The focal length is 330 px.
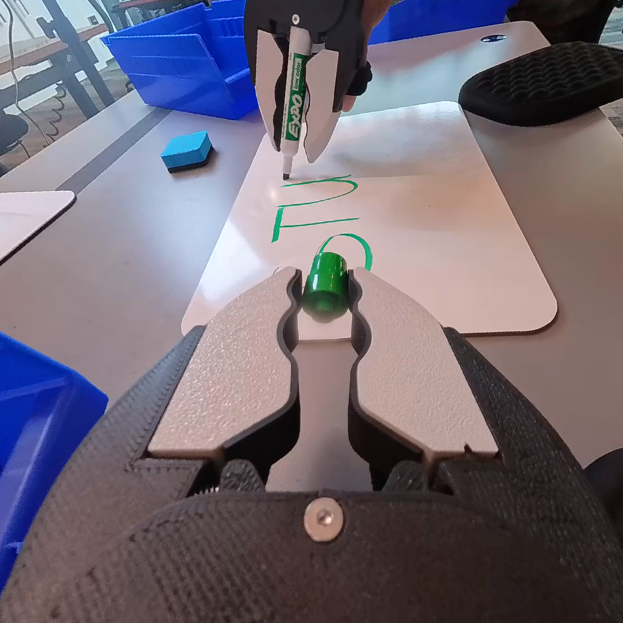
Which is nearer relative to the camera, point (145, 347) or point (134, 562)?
point (134, 562)

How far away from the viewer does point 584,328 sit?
167 millimetres

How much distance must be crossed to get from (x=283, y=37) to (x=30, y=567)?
325 millimetres

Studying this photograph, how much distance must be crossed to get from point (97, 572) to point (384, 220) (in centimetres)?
24.7

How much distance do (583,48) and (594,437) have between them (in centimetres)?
44.7

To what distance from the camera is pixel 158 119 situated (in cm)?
52.9

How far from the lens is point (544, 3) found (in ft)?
2.184

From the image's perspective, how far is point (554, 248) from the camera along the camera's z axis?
20.3cm

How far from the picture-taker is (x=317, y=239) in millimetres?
256

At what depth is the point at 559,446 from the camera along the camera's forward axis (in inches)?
2.52

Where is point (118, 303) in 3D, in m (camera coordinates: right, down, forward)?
(-0.146, -0.008, 0.258)

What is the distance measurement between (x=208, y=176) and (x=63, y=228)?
6.24 inches

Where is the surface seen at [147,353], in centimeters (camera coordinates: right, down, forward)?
(-10.5, 2.6, 22.1)

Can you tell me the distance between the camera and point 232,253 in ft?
0.879

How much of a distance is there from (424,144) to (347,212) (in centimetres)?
12.6

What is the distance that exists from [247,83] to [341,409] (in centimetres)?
45.7

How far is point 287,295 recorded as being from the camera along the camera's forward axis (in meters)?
0.108

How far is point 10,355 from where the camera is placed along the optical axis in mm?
139

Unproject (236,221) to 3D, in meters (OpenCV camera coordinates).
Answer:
(-0.066, -0.083, 0.296)

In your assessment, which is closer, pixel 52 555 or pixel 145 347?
pixel 52 555

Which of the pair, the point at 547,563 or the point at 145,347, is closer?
the point at 547,563
